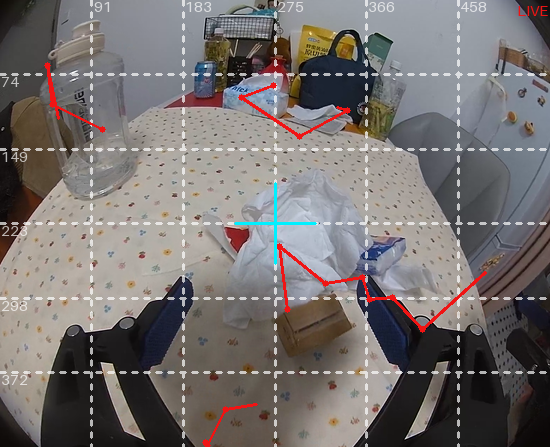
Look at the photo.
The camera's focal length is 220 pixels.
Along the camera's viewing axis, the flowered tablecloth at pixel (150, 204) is 0.220 m out.
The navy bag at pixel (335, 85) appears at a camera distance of 0.490 m.
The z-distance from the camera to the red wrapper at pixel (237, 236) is 0.159 m.
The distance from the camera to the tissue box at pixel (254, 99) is 0.417 m.
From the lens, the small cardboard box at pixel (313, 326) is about 0.133 m away.
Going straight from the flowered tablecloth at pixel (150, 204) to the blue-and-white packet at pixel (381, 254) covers 0.238 m.
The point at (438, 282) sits 0.208 m from the camera.
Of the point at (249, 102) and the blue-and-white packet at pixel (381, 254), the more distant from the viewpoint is the point at (249, 102).
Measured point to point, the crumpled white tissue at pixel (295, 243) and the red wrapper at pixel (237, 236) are 0.043 m apart.
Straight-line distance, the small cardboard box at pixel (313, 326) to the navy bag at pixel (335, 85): 0.589 m.
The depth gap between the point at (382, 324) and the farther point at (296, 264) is 0.070 m.
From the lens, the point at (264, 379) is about 0.125 m away.
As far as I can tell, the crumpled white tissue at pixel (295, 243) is 0.156 m from the camera.
